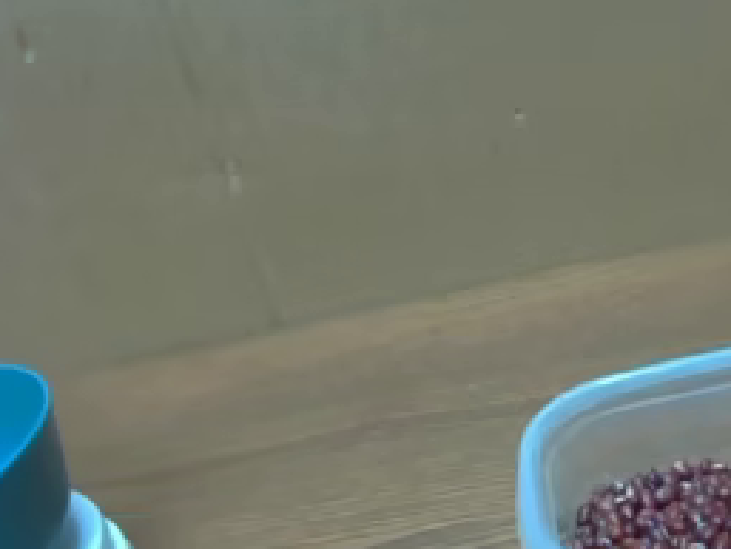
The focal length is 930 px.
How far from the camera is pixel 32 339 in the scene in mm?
690

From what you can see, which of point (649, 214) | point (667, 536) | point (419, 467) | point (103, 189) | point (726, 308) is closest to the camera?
point (667, 536)

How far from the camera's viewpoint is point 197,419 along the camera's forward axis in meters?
0.569

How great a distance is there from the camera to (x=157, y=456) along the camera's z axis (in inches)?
21.34

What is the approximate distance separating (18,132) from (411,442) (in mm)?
339

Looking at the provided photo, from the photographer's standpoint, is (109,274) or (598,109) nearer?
(598,109)

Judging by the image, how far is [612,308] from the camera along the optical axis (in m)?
0.549

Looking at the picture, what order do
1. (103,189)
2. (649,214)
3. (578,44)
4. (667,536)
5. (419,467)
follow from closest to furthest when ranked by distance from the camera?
(667,536)
(419,467)
(578,44)
(649,214)
(103,189)

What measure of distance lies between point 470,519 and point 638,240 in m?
0.272

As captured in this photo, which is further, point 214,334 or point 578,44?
point 214,334

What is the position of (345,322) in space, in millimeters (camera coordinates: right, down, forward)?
(-12, 33, 642)

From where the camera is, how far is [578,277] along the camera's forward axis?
0.600 m

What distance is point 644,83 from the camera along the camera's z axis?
1.840 feet

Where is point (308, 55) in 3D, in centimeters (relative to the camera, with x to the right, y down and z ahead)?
(-3.3, -13.5, 58.2)

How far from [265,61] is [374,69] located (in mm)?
67

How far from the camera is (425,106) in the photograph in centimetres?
58.5

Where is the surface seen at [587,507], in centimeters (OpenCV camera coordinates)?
(8.3, 8.6, 33.4)

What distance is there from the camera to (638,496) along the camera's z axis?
12.91 inches

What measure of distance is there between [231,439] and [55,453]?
6.23 inches

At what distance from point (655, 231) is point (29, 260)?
427 mm

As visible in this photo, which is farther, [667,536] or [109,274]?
[109,274]

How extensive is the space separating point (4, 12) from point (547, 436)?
1.479 feet

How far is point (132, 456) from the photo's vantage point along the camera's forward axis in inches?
21.70
